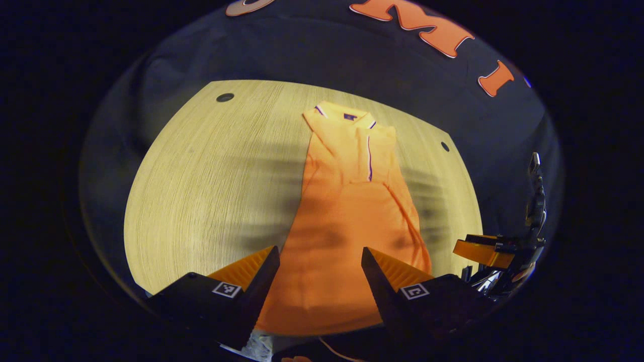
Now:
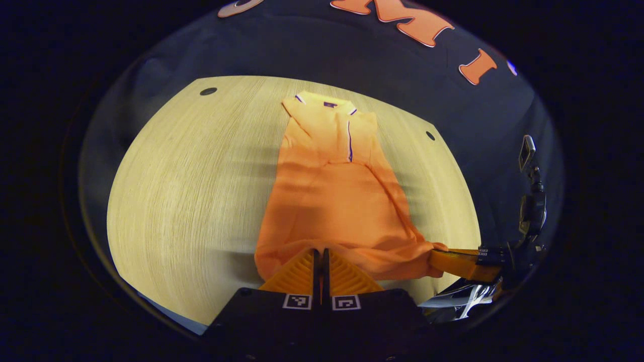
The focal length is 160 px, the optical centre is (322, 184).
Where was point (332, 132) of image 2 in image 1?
[353, 149]
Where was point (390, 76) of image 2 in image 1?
[408, 86]
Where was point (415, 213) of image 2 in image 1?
[425, 228]
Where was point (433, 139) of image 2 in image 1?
[448, 150]
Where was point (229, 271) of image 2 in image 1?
hidden
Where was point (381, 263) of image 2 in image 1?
hidden
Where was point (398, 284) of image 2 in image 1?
hidden
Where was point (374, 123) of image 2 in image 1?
[393, 138]
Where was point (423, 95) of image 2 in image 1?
[440, 105]
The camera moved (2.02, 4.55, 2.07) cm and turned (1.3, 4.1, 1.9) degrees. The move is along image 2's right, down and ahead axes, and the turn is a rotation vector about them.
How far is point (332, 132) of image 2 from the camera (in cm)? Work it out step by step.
Match in image 1: (353, 149)
Lens distortion: too large to triangulate
Estimated depth ≈ 34.6 cm
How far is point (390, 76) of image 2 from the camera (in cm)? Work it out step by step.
Match in image 1: (408, 86)
Lens distortion: too large to triangulate
Estimated depth ≈ 41.9 cm
